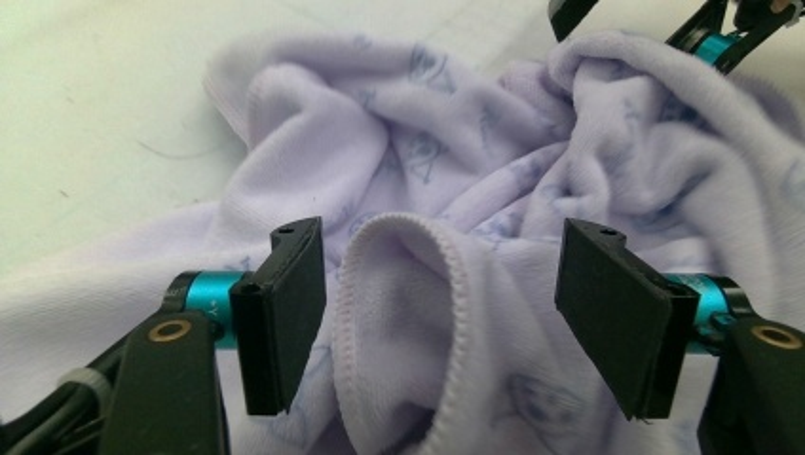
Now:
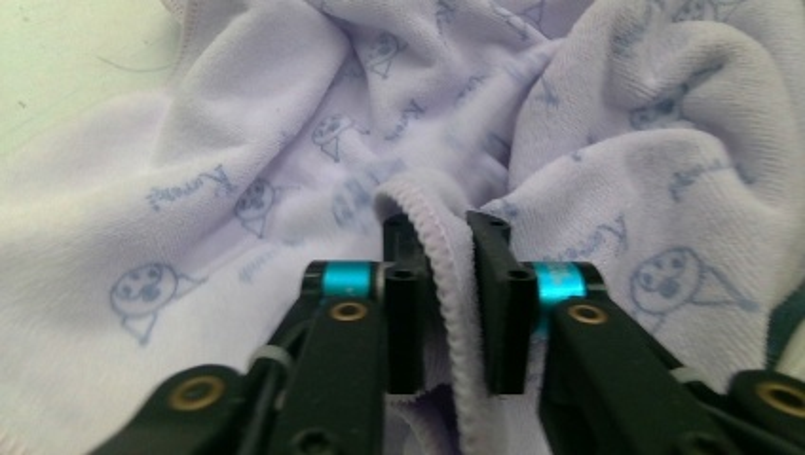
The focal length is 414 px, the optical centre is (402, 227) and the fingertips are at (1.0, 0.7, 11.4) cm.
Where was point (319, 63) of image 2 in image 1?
[361, 157]
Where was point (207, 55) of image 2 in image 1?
[256, 154]
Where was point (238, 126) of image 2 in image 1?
[272, 217]
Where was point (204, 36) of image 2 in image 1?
[253, 134]
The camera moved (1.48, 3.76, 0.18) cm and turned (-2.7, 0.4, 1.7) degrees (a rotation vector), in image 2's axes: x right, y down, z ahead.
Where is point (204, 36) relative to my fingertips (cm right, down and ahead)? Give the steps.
Match in image 1: (253, 134)
Lens distortion: small
With the camera's turn undone = (253, 134) rotated by (2.7, -0.4, -1.7) degrees = (245, 118)
Parallax in y = 118 - 36 = 82 px
Pixels from centre = 118 - 227 = -109 px
Depth = (focal length · move down - pixels from centre · move ahead) / parallax = (414 · 3.76 - (-109) · 0.18) / 82 = (1556.64 - (-19.62)) / 82 = 1576.26 / 82 = 19.2 cm
Right of the camera ≈ -9.4 cm
Down from the camera ≈ -9.0 cm
From the fingertips = (right, down, depth) - fingertips = (-9.4, -9.0, 19.2) - (1.0, 0.7, 11.4) = (-10.4, -9.7, 7.8) cm
Between the fingers? no
